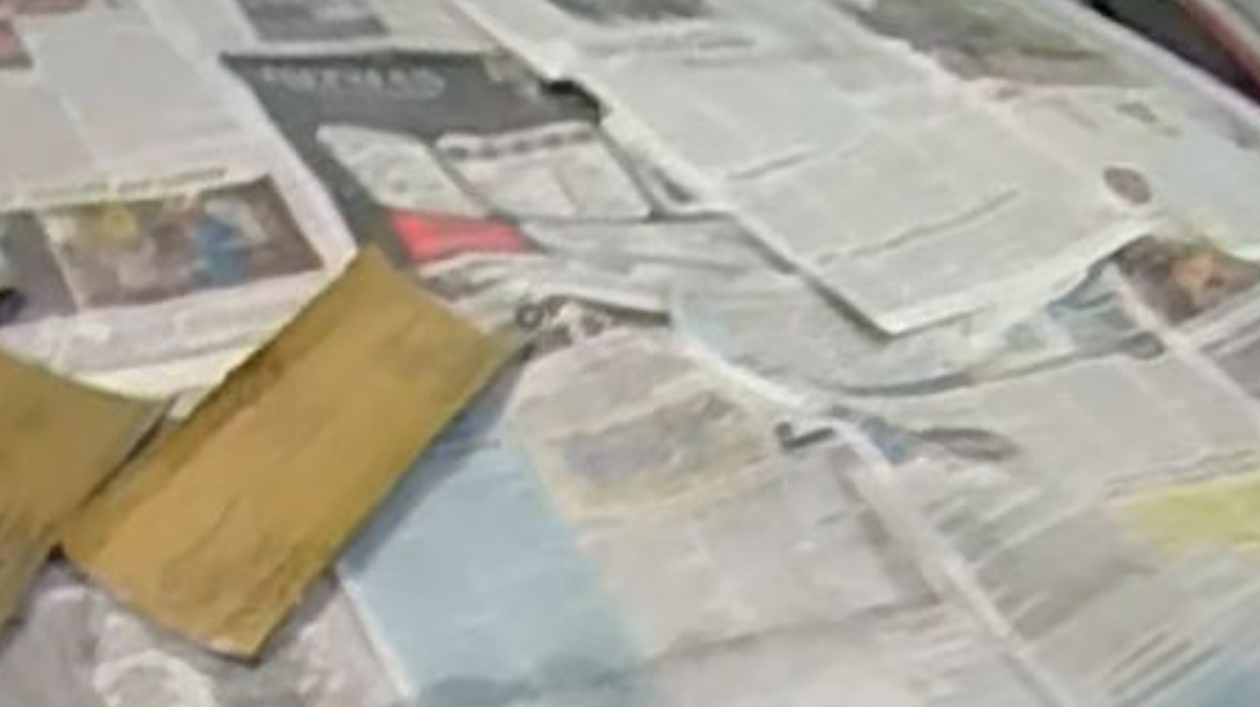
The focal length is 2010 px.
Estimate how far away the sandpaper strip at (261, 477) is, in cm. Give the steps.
Edges: (424, 286), (142, 619)
Real size ≈ 18.4 cm
Apparent size = √((424 − 142)² + (619 − 286)²) = 436 px
Depth = focal length × real size / apparent size = 2010 × 18.4 / 436 = 84.8 cm
